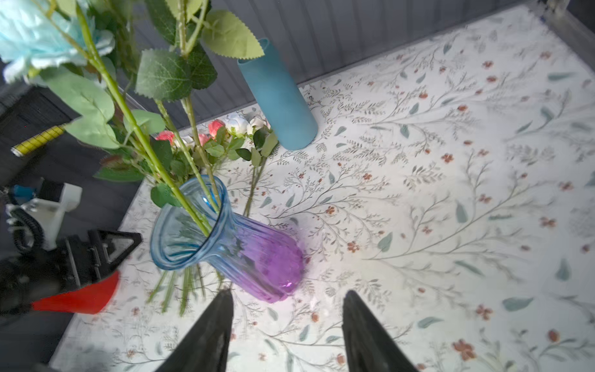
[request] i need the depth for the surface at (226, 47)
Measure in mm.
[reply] 162
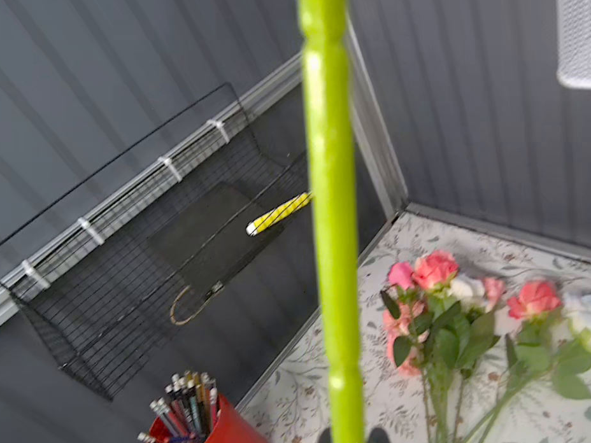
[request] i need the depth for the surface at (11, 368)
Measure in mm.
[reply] 589
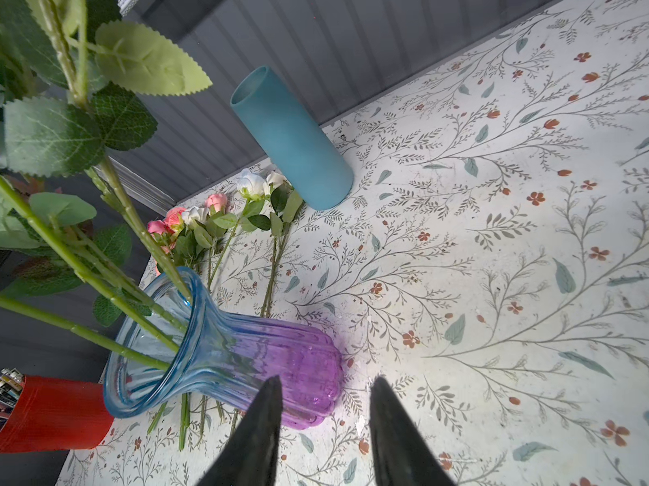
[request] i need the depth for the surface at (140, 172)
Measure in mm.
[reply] 842
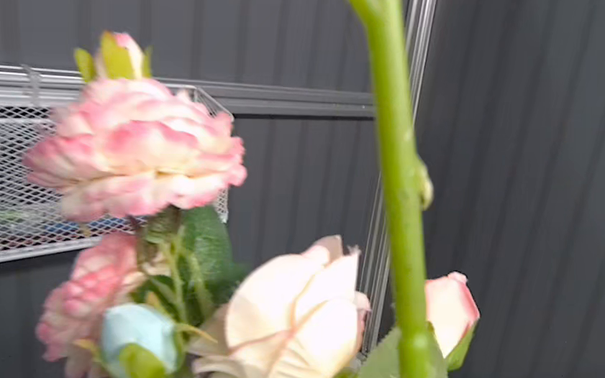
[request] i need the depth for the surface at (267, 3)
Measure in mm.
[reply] 638
